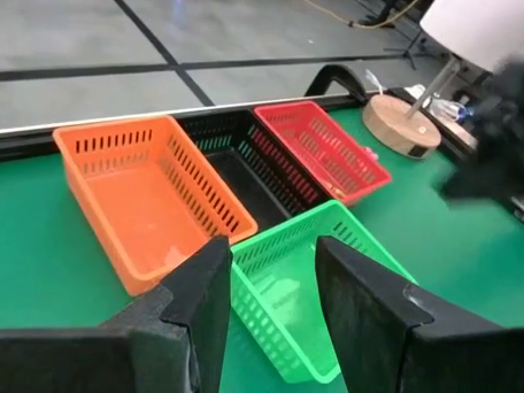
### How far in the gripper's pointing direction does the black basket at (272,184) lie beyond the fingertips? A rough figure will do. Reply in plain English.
306 millimeters more.

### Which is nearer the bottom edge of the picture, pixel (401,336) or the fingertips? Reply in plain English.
Pixel (401,336) is closer to the bottom edge than the fingertips.

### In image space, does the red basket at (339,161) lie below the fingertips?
No.

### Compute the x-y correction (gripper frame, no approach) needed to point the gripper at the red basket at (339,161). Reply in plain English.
To center the red basket at (339,161) on the tool axis, the gripper moves 121 millimeters to the right and 78 millimeters down.

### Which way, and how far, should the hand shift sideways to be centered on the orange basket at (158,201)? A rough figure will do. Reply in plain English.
From here, 88 millimeters to the left.

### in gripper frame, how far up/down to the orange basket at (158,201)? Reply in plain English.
It's 78 millimeters down in the gripper's frame.

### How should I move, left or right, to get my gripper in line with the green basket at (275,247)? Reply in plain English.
Right.

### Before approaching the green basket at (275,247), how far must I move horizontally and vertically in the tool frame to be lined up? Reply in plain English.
The gripper should go 22 millimeters to the right and 110 millimeters down.

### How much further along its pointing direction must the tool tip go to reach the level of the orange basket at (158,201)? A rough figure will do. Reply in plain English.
Approximately 235 millimeters.

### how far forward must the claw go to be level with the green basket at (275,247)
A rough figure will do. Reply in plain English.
203 millimeters ahead.

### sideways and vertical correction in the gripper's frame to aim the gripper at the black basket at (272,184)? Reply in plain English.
To center the black basket at (272,184) on the tool axis, the gripper moves 28 millimeters to the right and 85 millimeters down.

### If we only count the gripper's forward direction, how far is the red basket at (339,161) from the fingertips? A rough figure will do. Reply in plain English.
The red basket at (339,161): 376 millimeters.

